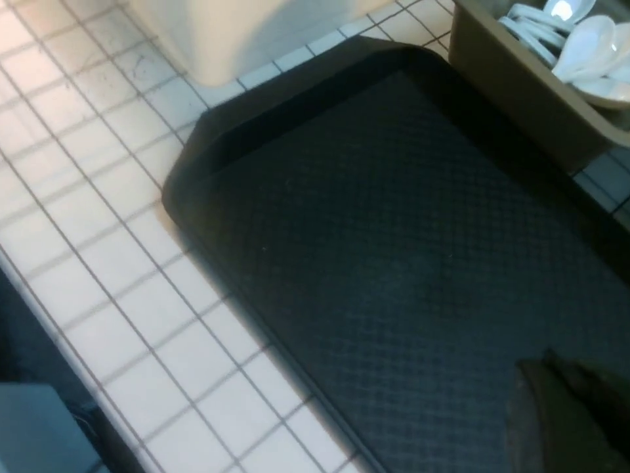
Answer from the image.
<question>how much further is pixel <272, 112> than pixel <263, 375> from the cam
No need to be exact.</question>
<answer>About 7 cm further away.</answer>
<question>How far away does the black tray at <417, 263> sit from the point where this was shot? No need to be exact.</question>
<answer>Estimated at 46 cm.</answer>
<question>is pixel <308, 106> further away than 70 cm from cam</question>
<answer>No</answer>
